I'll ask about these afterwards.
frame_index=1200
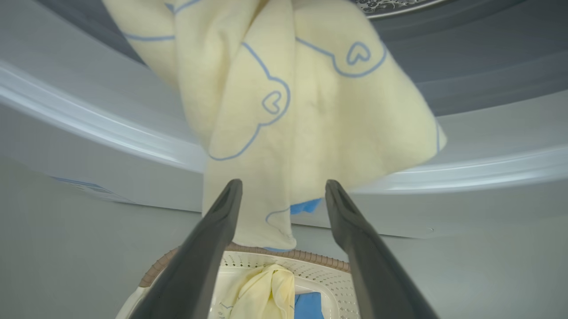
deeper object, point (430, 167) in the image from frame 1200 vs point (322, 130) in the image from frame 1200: point (430, 167) in the image from frame 1200
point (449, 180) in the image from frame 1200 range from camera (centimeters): 16.0
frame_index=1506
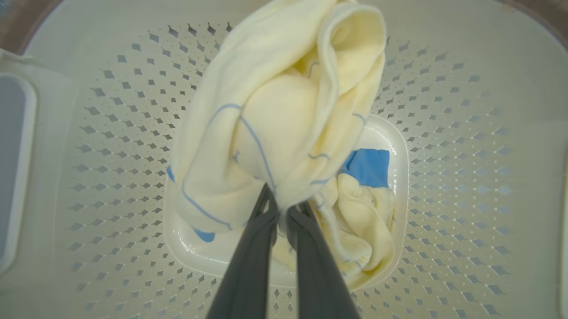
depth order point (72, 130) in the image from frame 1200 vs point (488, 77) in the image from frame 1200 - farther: point (72, 130) in the image from frame 1200
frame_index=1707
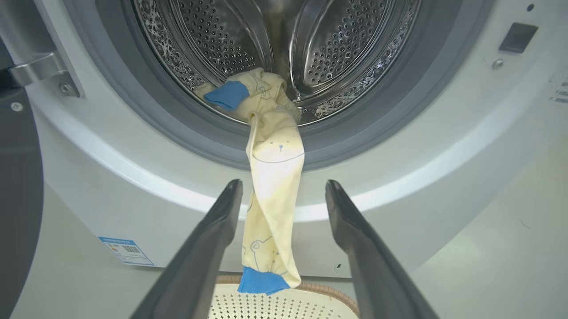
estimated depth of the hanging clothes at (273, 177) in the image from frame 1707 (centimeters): 23.3
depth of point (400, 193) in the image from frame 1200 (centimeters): 17.6
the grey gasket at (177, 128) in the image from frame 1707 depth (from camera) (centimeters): 22.6
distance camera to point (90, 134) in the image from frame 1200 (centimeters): 14.2
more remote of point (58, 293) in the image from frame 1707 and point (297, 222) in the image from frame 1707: point (58, 293) in the image from frame 1707
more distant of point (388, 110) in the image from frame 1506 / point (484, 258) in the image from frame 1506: point (388, 110) in the image from frame 1506
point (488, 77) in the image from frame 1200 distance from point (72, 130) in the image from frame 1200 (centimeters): 23.7
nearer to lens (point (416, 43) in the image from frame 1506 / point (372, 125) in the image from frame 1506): point (416, 43) in the image from frame 1506
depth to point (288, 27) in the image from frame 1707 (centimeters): 48.9
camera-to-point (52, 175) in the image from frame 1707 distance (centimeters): 24.9
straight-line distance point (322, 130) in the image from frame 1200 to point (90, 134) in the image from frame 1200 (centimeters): 15.3
